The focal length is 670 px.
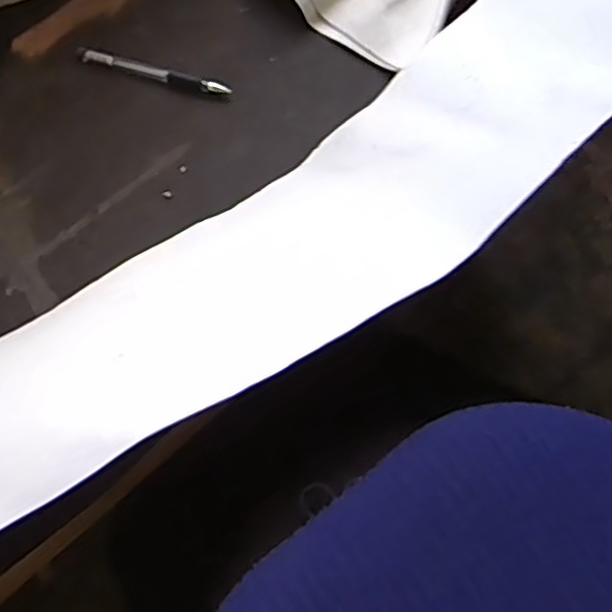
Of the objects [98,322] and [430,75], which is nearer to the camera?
[98,322]

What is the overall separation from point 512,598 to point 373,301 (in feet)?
0.669

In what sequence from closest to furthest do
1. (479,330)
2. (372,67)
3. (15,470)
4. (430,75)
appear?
(15,470)
(430,75)
(372,67)
(479,330)

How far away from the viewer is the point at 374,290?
429mm

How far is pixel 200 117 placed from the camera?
518mm

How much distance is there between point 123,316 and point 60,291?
0.085 meters

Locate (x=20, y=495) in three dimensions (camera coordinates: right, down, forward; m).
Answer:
(-0.150, 0.098, 0.369)

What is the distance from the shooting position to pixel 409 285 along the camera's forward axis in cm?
42.8

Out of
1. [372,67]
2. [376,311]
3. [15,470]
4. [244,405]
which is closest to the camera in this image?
[15,470]

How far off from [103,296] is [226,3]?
276mm

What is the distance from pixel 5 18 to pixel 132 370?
0.353m

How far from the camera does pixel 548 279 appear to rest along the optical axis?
36.99 inches

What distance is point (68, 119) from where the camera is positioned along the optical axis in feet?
1.715

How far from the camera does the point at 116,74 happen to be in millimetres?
531

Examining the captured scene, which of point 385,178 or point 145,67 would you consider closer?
point 385,178

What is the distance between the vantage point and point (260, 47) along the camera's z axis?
0.538 m

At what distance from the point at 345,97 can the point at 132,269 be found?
21.5cm

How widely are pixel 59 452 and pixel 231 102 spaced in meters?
0.291

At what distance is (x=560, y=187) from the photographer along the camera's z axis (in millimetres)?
965

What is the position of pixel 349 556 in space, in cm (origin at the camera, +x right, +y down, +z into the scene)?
(1.8, 10.3, 29.7)

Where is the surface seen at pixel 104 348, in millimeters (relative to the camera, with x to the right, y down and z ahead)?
(-123, 24, 416)

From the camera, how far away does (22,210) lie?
505 mm

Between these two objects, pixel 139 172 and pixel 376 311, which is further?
pixel 139 172
